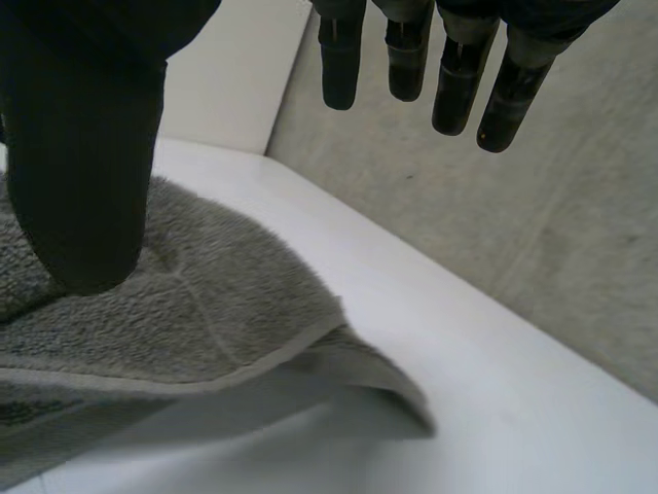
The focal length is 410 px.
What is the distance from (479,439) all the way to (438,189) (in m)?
0.42

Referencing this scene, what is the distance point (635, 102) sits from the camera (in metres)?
0.47

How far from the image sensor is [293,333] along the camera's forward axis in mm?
207

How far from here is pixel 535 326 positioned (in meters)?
0.54

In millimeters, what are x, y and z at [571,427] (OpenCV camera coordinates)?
(207, 155, 337)

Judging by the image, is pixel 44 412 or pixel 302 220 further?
pixel 302 220

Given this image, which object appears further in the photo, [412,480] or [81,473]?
[412,480]

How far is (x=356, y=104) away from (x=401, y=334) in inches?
19.65

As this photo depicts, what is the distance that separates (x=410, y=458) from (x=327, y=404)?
0.06 m

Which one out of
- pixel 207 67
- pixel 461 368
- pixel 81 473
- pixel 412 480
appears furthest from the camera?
pixel 207 67

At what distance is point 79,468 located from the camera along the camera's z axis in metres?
0.16

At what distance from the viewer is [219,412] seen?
0.21 m

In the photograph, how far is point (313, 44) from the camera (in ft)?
2.65

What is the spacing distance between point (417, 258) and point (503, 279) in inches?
4.87

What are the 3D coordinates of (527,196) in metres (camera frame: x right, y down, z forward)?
(0.275, -0.065, 0.547)

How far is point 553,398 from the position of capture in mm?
373

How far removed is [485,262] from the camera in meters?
0.59

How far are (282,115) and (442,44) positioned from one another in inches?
14.82

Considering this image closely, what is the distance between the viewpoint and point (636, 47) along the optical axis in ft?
1.52

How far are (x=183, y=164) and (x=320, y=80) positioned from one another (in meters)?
0.35

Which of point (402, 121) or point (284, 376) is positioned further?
point (402, 121)

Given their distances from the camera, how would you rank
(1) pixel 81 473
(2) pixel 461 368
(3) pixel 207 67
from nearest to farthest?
(1) pixel 81 473
(2) pixel 461 368
(3) pixel 207 67

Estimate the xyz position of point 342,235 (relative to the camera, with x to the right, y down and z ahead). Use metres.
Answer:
(0.025, -0.012, 0.587)
